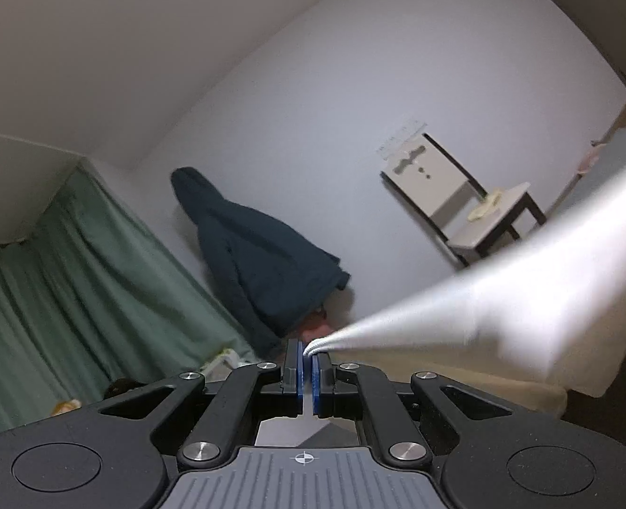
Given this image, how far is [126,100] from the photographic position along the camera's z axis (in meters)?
1.719

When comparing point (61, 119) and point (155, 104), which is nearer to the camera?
point (61, 119)

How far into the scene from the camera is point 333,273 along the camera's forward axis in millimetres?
1863

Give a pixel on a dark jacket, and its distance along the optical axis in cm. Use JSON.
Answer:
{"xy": [258, 263], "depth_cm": 173.1}

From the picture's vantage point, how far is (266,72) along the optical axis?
2.304 metres

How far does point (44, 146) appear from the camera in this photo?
142.7cm

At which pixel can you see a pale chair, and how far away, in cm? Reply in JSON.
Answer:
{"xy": [456, 202], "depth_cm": 220.9}

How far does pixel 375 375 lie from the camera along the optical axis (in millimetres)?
112

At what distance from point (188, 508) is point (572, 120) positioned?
3.040 metres

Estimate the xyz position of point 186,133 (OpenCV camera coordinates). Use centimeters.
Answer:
(-88.7, -86.3, 232.8)

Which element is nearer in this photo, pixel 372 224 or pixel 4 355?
pixel 4 355

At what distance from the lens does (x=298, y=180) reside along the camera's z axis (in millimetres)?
2301

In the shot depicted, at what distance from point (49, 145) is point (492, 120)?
276.6 cm

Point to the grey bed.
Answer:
(625, 150)

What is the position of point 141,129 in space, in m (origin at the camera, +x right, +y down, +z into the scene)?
(-1.101, -0.816, 2.039)

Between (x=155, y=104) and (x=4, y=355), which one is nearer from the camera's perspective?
(x=4, y=355)

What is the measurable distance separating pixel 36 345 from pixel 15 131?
1.077m

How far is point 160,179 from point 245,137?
2.179 feet

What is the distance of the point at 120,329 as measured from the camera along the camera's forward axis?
1.702m

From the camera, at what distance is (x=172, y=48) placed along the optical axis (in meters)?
1.676
